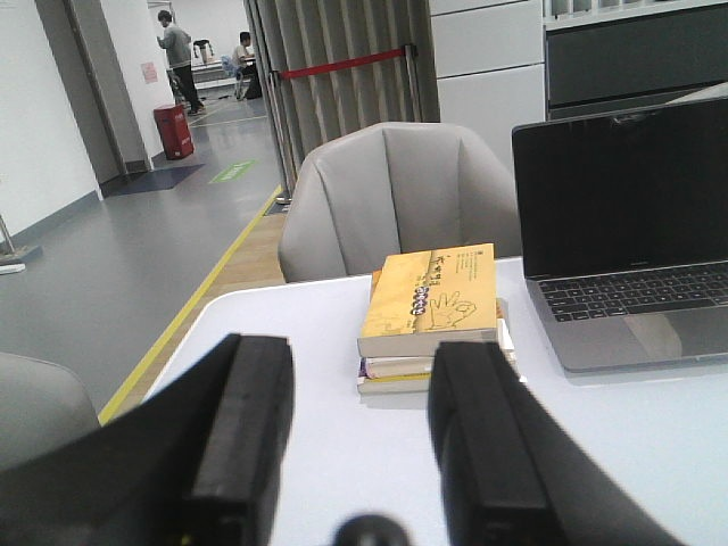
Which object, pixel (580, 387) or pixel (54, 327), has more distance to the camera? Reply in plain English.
Looking at pixel (580, 387) and pixel (54, 327), the one further back is pixel (54, 327).

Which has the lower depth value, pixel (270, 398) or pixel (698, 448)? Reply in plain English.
Depth-wise, of pixel (270, 398) and pixel (698, 448), the nearer is pixel (270, 398).

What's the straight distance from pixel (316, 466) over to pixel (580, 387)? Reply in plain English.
The 3D distance between pixel (316, 466) and pixel (580, 387) comes to 26.8cm.

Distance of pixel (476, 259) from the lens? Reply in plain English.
The depth of pixel (476, 259) is 70.4cm.

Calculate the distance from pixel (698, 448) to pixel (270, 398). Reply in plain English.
The distance from pixel (698, 448) to pixel (270, 398) is 48.9cm.

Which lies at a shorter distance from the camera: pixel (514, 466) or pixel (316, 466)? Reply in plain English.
For pixel (514, 466) versus pixel (316, 466), closer to the camera is pixel (514, 466).

